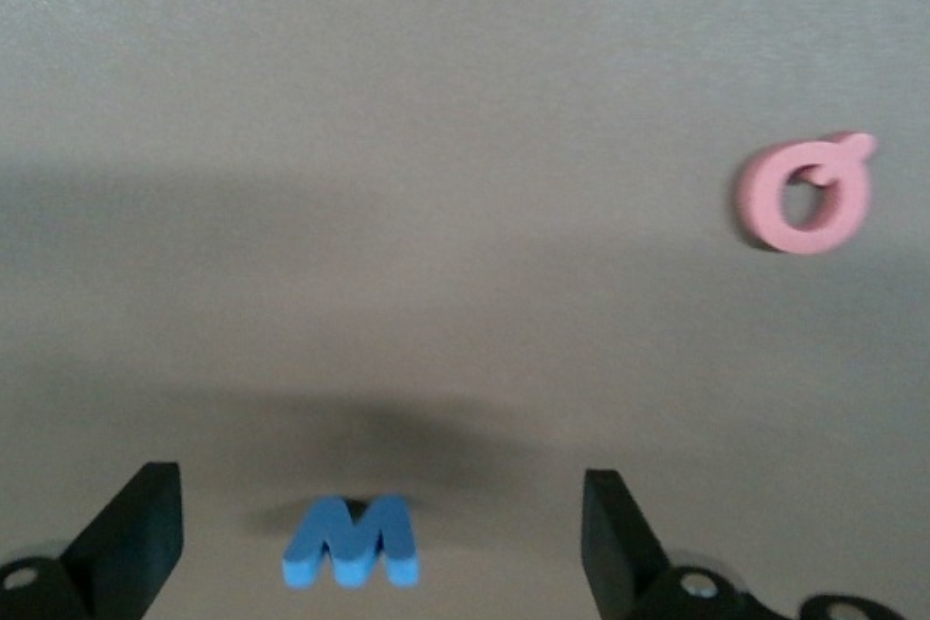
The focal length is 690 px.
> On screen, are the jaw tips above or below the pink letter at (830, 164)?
below
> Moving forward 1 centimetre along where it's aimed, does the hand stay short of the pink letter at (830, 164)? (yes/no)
yes
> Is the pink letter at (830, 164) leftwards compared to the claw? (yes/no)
no
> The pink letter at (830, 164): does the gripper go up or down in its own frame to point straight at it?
up
